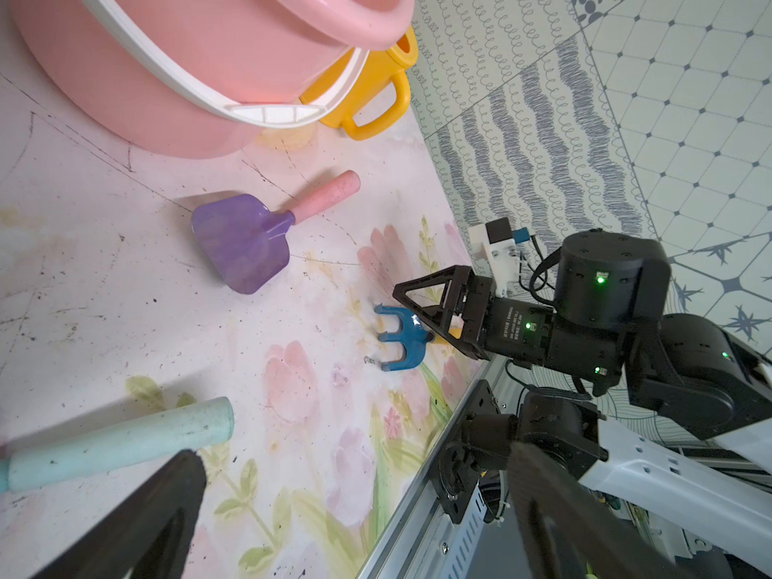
distance, fingertips to the pink bucket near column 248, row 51: 183 millimeters.
